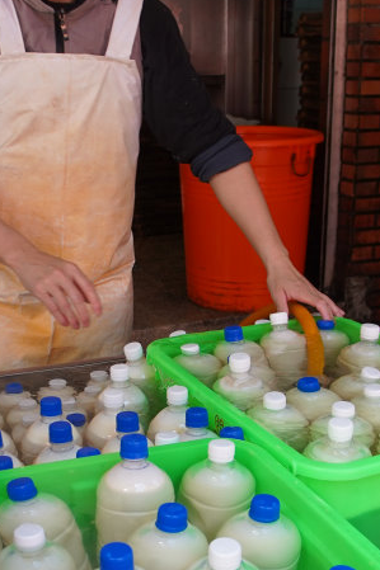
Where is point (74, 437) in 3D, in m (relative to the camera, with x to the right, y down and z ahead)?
(-0.21, 0.28, 1.45)

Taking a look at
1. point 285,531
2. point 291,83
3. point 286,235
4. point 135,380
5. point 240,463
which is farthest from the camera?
point 291,83

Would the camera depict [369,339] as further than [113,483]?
Yes

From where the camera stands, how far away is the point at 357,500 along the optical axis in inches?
51.1

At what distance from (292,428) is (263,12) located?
4333 millimetres

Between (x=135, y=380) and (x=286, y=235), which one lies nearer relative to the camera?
(x=135, y=380)

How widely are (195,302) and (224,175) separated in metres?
2.32

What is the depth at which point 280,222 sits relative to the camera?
13.4 feet

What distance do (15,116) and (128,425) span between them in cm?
101

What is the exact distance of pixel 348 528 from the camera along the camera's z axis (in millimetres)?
1061

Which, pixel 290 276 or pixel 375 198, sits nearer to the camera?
pixel 290 276

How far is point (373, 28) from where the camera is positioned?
4.10 metres

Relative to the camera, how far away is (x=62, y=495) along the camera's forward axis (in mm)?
1228

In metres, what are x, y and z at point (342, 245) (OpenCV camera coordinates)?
(0.82, -0.21, 4.40)

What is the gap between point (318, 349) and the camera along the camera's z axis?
175cm

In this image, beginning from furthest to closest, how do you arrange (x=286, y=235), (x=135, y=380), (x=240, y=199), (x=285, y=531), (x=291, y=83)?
1. (x=291, y=83)
2. (x=286, y=235)
3. (x=240, y=199)
4. (x=135, y=380)
5. (x=285, y=531)

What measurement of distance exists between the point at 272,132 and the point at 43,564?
3.60 m

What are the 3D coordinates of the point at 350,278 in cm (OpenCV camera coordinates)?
(86, -3, 440)

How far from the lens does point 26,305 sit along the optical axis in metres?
2.16

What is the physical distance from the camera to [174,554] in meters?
1.03

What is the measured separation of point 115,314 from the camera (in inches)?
90.6

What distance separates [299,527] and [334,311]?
87 cm

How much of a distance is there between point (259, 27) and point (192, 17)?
1.47ft
